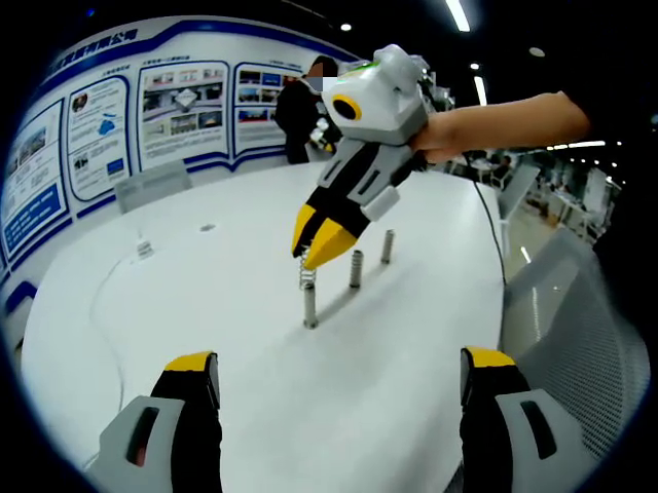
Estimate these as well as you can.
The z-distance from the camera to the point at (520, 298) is 0.26 meters.
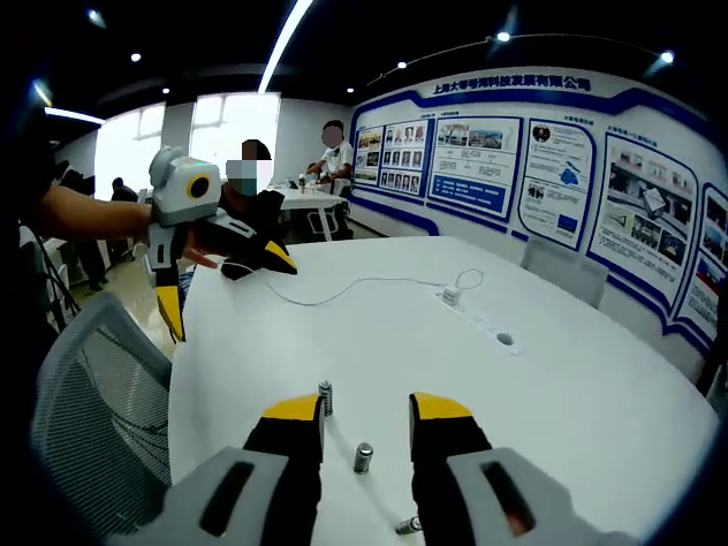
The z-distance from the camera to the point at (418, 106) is 2.71 meters.
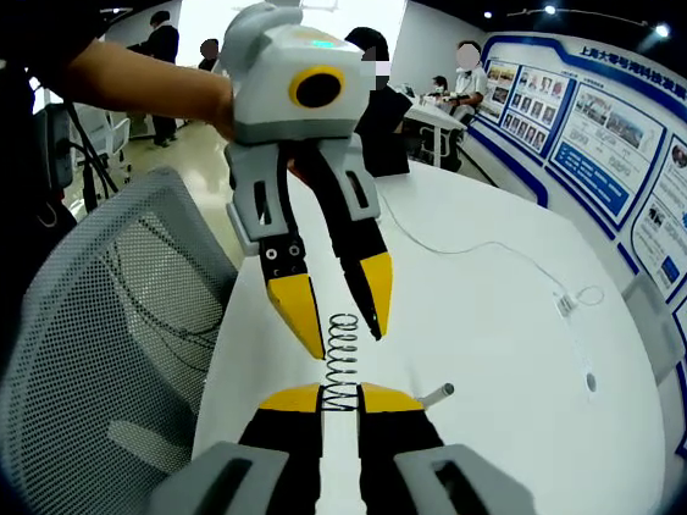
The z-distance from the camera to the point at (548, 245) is 0.57 meters.
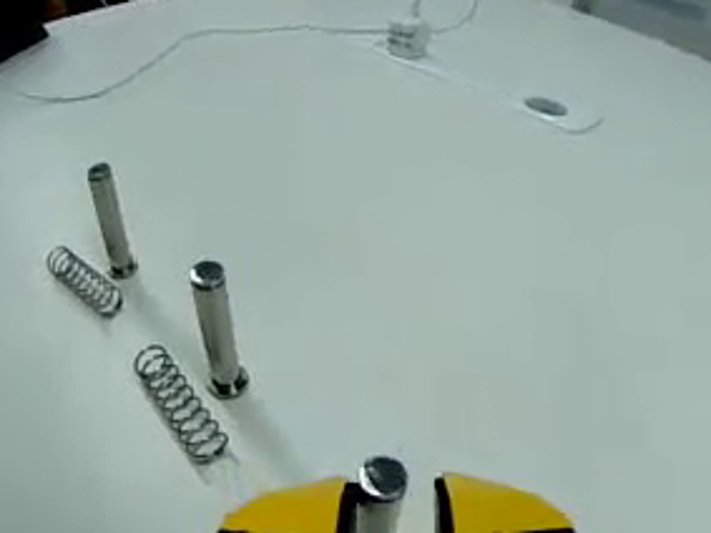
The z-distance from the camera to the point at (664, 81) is 0.58 meters.
